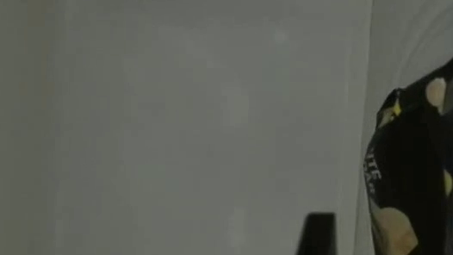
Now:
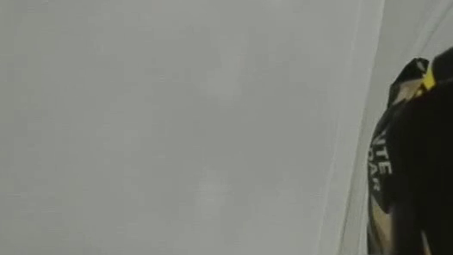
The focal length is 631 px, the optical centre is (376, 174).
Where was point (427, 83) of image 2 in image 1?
[396, 111]
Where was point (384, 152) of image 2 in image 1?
[374, 163]
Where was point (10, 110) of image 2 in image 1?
[78, 164]
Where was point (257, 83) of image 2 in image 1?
[271, 120]
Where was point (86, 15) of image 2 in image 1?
[130, 82]
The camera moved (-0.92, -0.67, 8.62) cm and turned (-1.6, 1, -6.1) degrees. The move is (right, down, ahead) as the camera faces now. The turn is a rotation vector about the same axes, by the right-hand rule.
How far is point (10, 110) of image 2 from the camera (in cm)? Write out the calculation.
Same point in image 1: (78, 164)
Lens distortion: small
Without the rotation = (78, 164) rotated by (1.6, -1, 6.1) degrees = (68, 114)
Parallax in x = 68 − 10 = 58 px
Pixels from centre = 68 − 376 = -308 px
Depth = (focal length × move right − pixels from centre × move ahead) ÷ parallax = (631 × (-0.92) − (-308) × 8.62) ÷ 58 = (-580.52 − (-2654.96)) ÷ 58 = 2074.44 ÷ 58 = 35.8 cm
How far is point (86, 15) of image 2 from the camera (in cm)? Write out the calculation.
Same point in image 1: (130, 82)
Lens distortion: small
Without the rotation = (130, 82) rotated by (1.6, -1, 6.1) degrees = (128, 37)
Parallax in x = 128 − 86 = 42 px
Pixels from centre = 128 − 376 = -248 px
Depth = (focal length × move right − pixels from centre × move ahead) ÷ parallax = (631 × (-0.92) − (-248) × 8.62) ÷ 42 = (-580.52 − (-2137.76)) ÷ 42 = 1557.24 ÷ 42 = 37.1 cm
